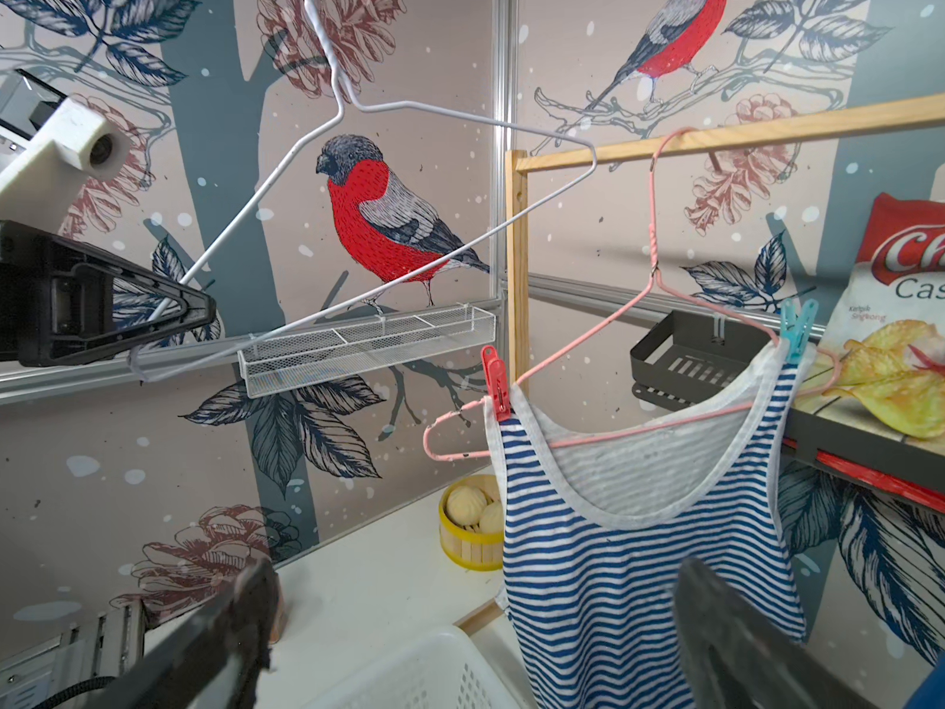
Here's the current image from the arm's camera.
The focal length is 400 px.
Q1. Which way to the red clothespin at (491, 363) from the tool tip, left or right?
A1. Right

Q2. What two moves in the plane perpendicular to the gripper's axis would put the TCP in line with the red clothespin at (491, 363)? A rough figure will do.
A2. 0.01 metres to the right, 0.05 metres down

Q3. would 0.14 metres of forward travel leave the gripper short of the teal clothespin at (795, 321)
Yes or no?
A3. Yes

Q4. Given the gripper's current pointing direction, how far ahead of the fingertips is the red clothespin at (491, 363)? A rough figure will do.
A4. 0.19 metres

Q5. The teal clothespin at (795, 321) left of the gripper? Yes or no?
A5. No

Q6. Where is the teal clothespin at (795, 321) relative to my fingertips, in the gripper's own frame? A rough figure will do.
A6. 0.29 metres to the right, 0.05 metres down, 0.28 metres forward

